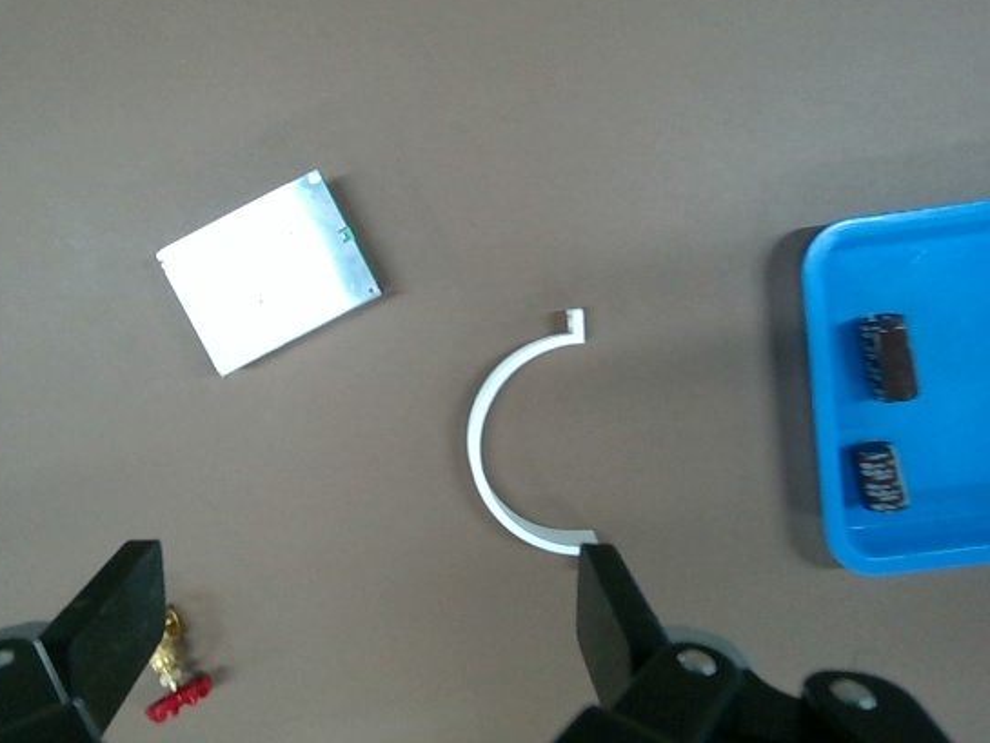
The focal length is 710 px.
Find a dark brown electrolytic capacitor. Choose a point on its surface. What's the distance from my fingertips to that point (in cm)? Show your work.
Where the fingertips would meet: pixel (370, 581), depth ≈ 16.4 cm
Dark brown electrolytic capacitor: pixel (891, 371), depth ≈ 50.4 cm
Ahead = object depth - fingertip depth = 50.4 - 16.4 = 34.0 cm
Right of the fingertips ≈ 35.4 cm
Down from the fingertips ≈ -2.1 cm
Distance = √(ahead² + right² + down²) = √(34.0² + 35.4² + (-2.1)²) = 49.1 cm
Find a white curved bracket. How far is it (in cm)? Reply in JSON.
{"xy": [560, 542], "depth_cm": 52.6}
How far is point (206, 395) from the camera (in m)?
0.539
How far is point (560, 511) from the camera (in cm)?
54.3
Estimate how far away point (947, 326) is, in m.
0.530
